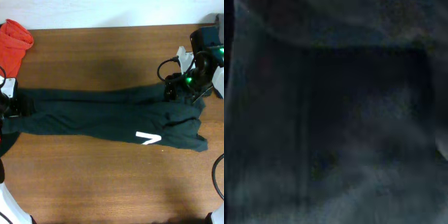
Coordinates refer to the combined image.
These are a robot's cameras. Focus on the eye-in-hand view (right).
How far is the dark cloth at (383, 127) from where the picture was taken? 9.2 centimetres
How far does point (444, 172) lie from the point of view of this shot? 9.5 centimetres
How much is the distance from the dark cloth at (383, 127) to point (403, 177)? 1.7 centimetres
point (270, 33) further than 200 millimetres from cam no
